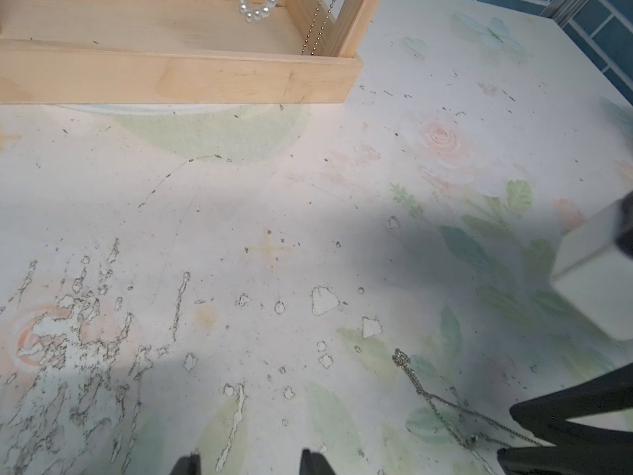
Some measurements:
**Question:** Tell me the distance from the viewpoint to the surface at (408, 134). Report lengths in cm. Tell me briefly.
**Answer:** From the viewpoint of this photo, the surface at (408, 134) is 35.7 centimetres away.

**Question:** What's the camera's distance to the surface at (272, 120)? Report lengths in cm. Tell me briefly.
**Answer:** Seen from the camera, the surface at (272, 120) lies at a depth of 29.0 centimetres.

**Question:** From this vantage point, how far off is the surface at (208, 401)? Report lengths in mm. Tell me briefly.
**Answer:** From the lens, the surface at (208, 401) is about 159 millimetres away.

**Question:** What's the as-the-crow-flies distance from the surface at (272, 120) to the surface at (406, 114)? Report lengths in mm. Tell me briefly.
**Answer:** The distance of the surface at (272, 120) from the surface at (406, 114) is about 152 millimetres.

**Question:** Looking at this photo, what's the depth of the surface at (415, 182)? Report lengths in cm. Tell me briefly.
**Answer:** From where the picture was taken, the surface at (415, 182) is about 32.2 centimetres away.

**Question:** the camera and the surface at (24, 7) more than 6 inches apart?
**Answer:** yep

